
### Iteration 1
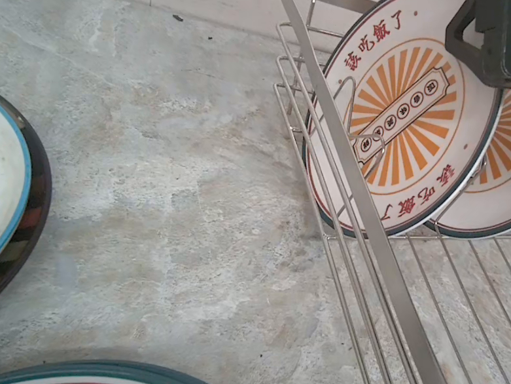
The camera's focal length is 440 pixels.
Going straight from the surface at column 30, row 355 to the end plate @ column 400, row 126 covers 23.7 centimetres.
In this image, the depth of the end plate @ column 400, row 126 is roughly 29.3 centimetres.

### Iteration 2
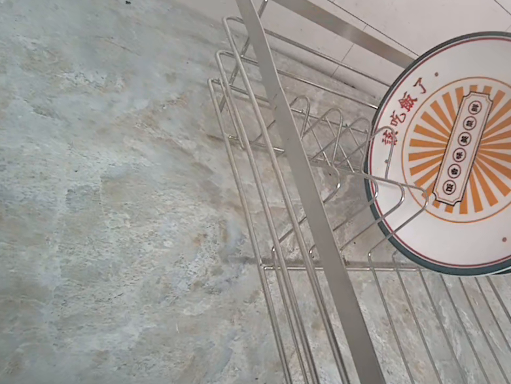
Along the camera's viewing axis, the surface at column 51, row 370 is 23.6 centimetres out.
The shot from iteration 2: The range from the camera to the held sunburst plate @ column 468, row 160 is 30.8 centimetres.
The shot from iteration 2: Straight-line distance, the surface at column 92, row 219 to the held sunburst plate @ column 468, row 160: 25.6 centimetres.
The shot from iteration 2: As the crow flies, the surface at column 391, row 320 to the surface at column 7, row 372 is 25.0 centimetres.
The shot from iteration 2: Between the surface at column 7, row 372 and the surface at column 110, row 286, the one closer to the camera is the surface at column 7, row 372.
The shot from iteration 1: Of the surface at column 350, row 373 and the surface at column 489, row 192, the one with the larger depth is the surface at column 489, row 192.
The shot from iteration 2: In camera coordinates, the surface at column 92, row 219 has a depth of 29.2 centimetres.
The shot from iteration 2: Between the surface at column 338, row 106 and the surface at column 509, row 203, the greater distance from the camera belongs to the surface at column 338, row 106.
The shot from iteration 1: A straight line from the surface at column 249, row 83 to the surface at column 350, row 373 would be 28.1 centimetres long.
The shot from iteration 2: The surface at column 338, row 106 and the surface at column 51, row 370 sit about 39.6 centimetres from each other.
